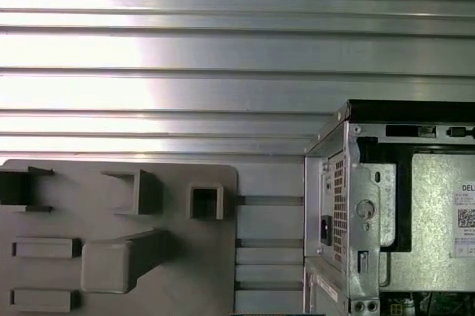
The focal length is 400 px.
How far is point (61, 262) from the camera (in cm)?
36.3
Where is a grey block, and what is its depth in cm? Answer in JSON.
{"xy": [114, 263], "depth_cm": 22.5}
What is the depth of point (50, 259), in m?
0.363
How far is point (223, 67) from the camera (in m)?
0.378
